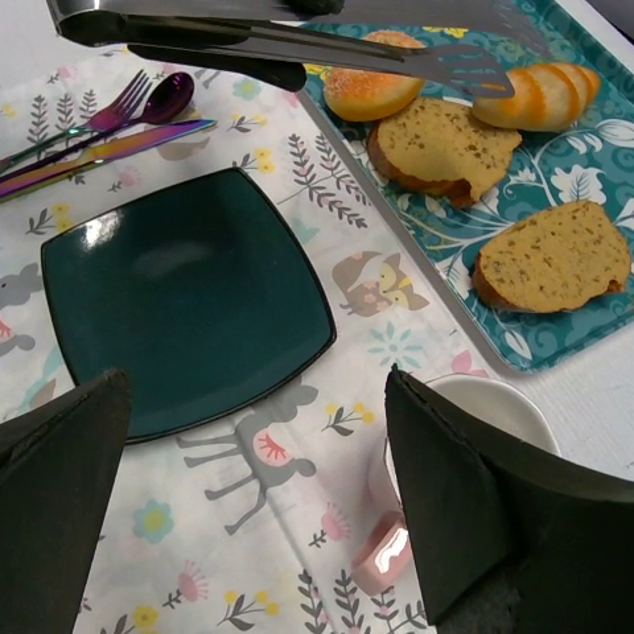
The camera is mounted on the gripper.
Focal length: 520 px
the donut @ 359,95 along-axis offset from the jaw tips = 32 centimetres
approach-axis distance from the fingertips to the pink cup = 5 centimetres
distance, fingertips to the orange striped roll @ 556,91 = 39 centimetres
remaining stroke from fingertips to the dark square plate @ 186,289 = 18 centimetres
the pink cup horizontal side vs hand = Right
